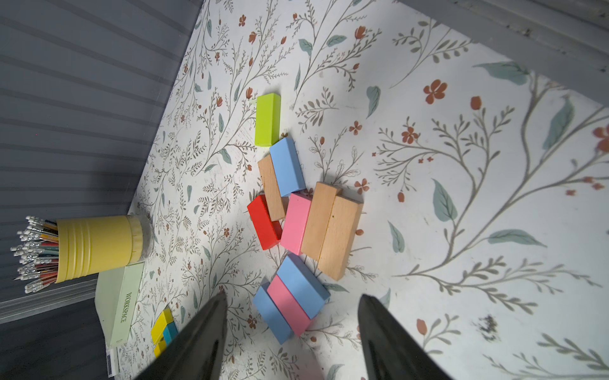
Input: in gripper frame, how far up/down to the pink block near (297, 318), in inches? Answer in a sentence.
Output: The up/down offset of the pink block near (297, 318) from the tool axis, in the gripper frame, is 5.6 inches down.
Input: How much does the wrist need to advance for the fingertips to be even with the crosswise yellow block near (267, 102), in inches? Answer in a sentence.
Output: The remaining forward travel before the fingers are even with the crosswise yellow block near (267, 102) is 8.6 inches.
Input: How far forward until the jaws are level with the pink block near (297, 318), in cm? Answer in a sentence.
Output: Depth-wise, along the approach, the pink block near (297, 318) lies in front of the fingers by 8.8 centimeters.
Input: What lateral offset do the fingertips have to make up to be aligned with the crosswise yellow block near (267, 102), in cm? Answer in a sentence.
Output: Laterally, the crosswise yellow block near (267, 102) lies away from the gripper tips by 3.8 centimeters left.
